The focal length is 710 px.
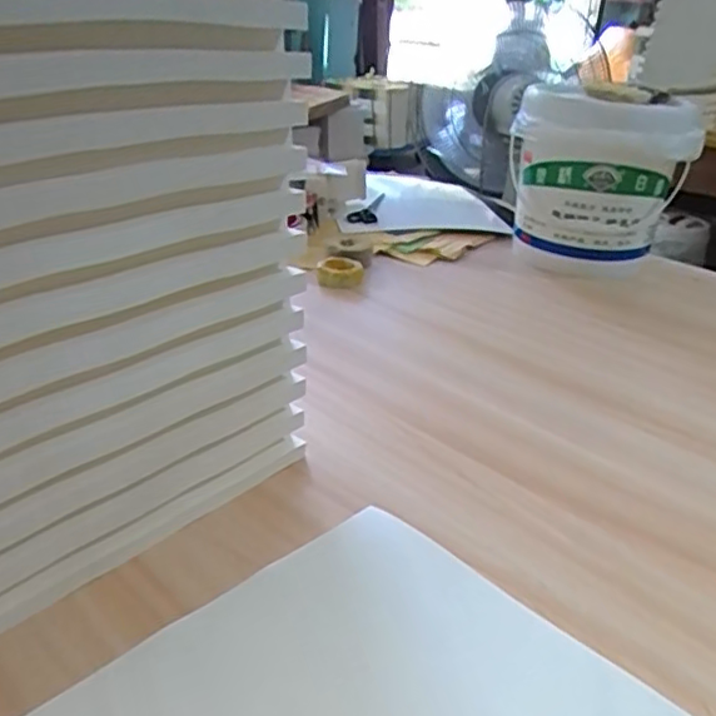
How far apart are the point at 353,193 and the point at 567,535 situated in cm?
80.8

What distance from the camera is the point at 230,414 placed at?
1.865 feet

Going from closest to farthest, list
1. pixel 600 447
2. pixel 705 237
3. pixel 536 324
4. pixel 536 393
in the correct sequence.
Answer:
pixel 600 447
pixel 536 393
pixel 536 324
pixel 705 237

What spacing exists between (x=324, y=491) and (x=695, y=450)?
37.2cm

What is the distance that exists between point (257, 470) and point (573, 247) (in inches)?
26.26

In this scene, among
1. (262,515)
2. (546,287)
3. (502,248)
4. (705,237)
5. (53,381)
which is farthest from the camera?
(705,237)

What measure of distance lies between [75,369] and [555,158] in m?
0.80

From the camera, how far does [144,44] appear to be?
0.44 metres

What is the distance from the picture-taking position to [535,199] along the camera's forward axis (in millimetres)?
1080

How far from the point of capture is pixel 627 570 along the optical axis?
53.9cm

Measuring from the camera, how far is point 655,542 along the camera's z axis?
0.57m

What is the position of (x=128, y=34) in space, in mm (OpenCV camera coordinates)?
(-137, -192, 424)

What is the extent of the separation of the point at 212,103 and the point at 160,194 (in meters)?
0.07

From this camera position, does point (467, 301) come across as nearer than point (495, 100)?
Yes

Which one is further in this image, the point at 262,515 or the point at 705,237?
the point at 705,237

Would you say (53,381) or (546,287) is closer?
(53,381)

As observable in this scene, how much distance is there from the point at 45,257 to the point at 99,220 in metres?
0.04

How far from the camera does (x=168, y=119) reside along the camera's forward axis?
46.2 centimetres

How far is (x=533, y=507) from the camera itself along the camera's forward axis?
0.59 meters

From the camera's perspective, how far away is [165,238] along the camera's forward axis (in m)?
0.48

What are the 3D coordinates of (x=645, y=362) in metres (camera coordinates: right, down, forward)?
(0.340, 0.005, 0.842)

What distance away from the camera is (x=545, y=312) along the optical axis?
939 mm

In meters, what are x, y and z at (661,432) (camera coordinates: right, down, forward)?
(0.307, 0.075, 0.720)
